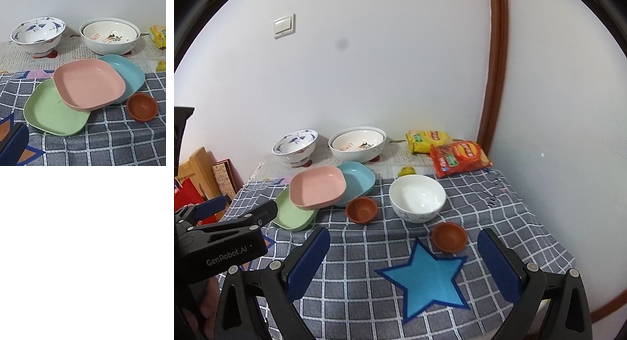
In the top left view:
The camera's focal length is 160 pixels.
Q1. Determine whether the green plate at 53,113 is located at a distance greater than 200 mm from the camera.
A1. Yes.

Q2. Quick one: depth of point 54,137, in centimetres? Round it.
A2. Somewhere near 30 cm.

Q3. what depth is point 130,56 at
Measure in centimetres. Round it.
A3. Its depth is about 51 cm.

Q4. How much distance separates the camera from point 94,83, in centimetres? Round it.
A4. 38 cm, roughly.

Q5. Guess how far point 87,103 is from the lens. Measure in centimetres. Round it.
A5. The camera is 34 cm from point 87,103.

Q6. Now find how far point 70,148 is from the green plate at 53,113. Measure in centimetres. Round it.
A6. About 10 cm.

